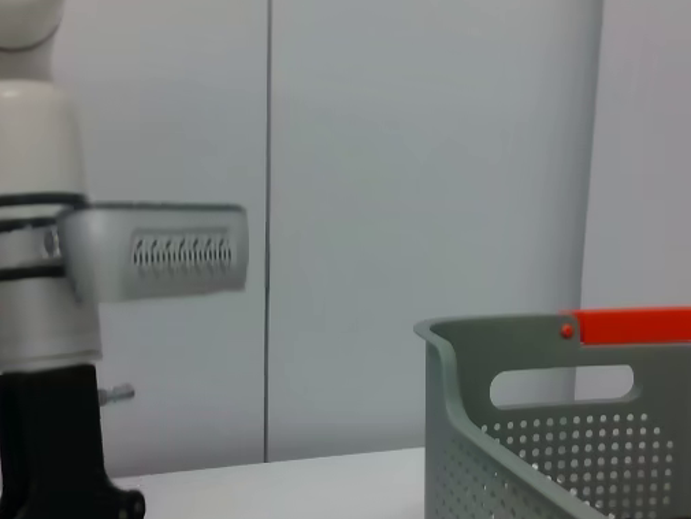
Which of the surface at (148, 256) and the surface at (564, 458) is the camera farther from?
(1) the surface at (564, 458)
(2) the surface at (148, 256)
1
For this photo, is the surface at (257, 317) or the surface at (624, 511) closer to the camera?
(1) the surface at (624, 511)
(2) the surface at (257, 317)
1
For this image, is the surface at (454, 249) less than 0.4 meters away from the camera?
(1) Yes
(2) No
2
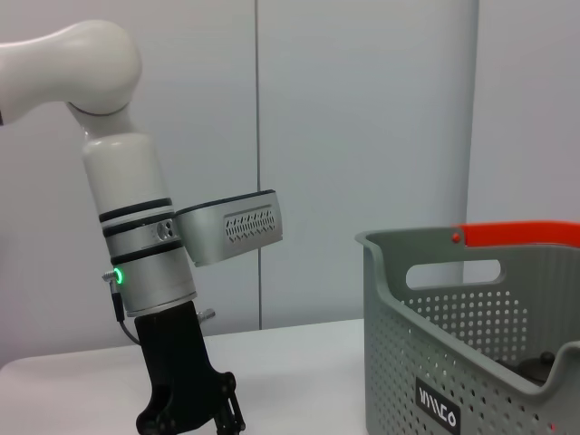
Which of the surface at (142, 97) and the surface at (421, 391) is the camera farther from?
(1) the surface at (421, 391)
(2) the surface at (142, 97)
2
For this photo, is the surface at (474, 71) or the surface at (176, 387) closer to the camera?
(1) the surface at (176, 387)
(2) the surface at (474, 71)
1
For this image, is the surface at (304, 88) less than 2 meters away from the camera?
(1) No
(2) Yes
2
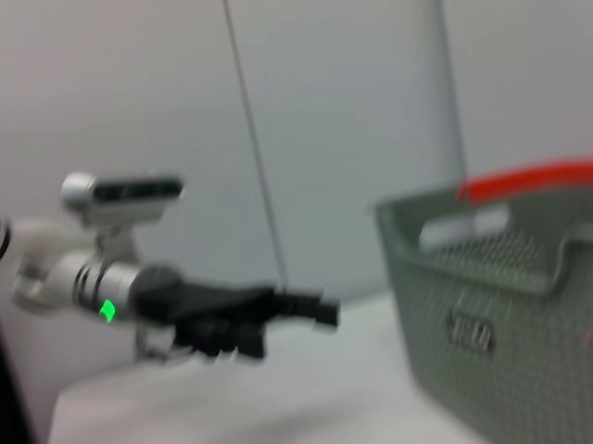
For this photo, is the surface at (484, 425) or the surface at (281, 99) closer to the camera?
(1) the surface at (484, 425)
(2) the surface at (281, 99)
1
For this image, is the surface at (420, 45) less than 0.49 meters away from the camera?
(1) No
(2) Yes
1
